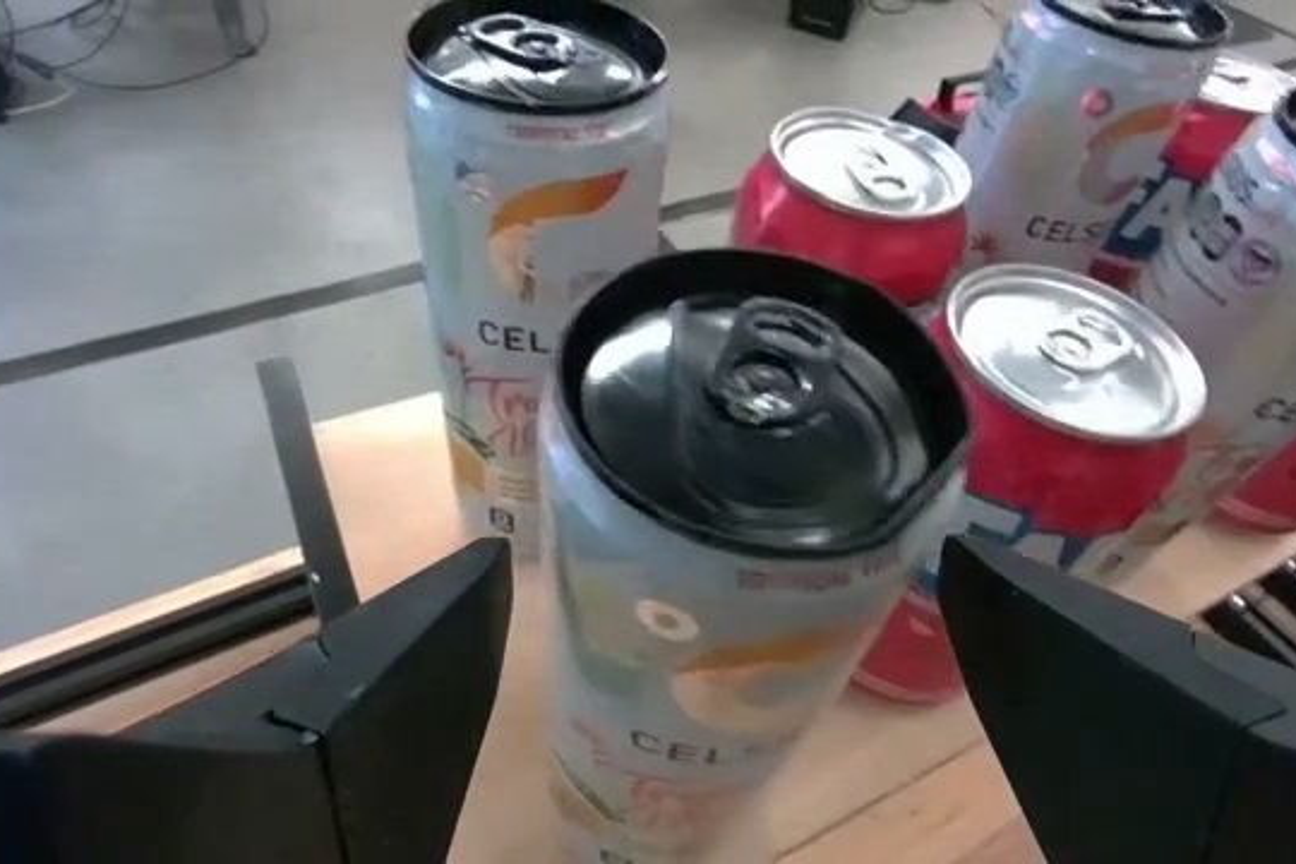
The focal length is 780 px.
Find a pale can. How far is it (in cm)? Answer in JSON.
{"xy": [1102, 61], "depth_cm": 20.6}
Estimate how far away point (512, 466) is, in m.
0.217
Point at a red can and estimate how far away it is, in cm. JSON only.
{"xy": [853, 195], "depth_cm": 19.9}
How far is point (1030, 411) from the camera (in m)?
0.152
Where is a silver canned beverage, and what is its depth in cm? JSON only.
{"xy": [538, 104], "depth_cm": 14.3}
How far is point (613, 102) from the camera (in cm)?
14.8
